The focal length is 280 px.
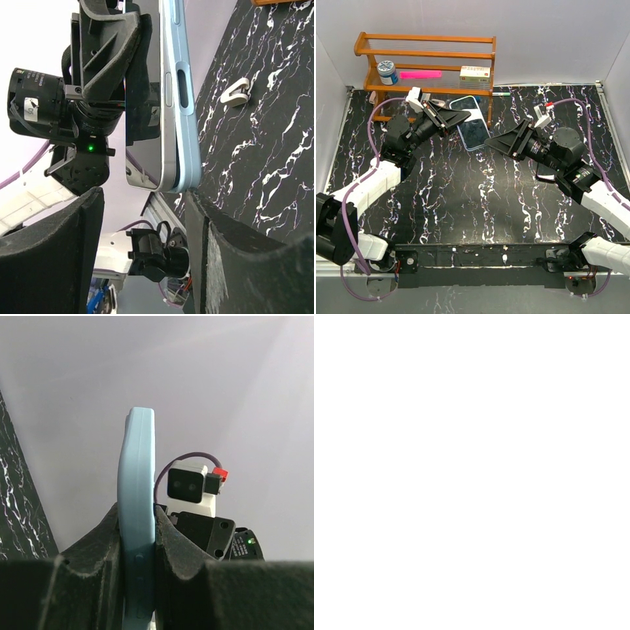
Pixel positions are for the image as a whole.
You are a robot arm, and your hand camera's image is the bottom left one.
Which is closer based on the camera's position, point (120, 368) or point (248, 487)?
point (120, 368)

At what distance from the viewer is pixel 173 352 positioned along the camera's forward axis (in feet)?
2.289

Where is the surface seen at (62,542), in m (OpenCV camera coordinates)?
(-0.268, 0.197, 0.784)

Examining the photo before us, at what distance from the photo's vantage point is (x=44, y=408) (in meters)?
0.722

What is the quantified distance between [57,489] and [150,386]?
374 mm

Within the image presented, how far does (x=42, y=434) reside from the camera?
0.735 meters

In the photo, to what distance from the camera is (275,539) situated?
0.797 meters

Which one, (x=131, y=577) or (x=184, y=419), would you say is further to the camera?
(x=184, y=419)

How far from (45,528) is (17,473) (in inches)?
6.34

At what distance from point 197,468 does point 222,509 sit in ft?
1.592

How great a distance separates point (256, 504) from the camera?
775 millimetres

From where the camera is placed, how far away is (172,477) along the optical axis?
327mm

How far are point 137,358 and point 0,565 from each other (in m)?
0.732

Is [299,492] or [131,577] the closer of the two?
[131,577]

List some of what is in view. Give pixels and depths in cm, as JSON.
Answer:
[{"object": "pale blue phone case", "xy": [137, 480], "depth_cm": 9.8}]

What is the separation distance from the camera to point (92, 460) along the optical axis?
2.471 ft

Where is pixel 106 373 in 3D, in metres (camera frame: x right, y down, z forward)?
(-0.129, -0.252, 0.709)

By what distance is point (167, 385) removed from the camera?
71.4 centimetres
